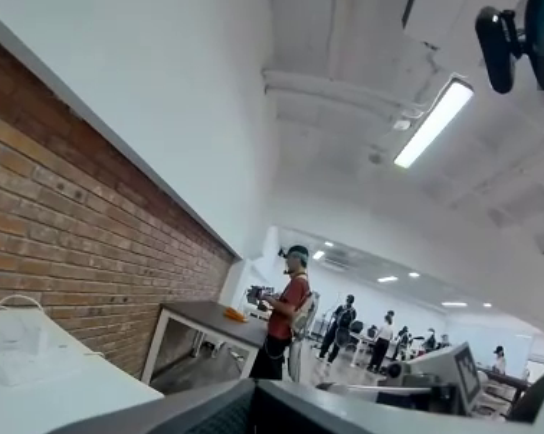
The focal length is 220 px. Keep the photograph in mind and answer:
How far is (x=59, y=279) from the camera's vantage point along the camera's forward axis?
60.4 cm

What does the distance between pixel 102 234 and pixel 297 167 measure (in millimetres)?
3234

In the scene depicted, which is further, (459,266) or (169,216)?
(459,266)

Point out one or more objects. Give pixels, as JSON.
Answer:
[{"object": "power strip", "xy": [22, 365]}, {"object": "charger", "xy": [28, 338]}, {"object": "thin white cable", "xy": [26, 298]}]

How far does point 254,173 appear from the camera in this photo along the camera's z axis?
245.9cm

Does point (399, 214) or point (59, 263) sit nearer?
point (59, 263)

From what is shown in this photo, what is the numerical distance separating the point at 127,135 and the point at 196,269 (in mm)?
1476

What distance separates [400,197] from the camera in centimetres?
348.2

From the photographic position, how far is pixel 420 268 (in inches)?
126.32

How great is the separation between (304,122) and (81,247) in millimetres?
2665

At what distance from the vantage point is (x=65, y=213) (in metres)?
0.623

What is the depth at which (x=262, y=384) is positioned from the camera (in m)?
0.084

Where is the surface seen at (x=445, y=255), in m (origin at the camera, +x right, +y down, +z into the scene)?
(3.004, 0.501, 3.225)

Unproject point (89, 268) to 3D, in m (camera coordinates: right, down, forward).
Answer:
(-0.800, 0.183, 0.759)

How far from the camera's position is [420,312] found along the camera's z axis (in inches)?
185.10

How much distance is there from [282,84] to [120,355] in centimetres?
251.8

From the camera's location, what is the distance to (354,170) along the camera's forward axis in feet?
11.168

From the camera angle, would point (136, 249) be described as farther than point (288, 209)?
No
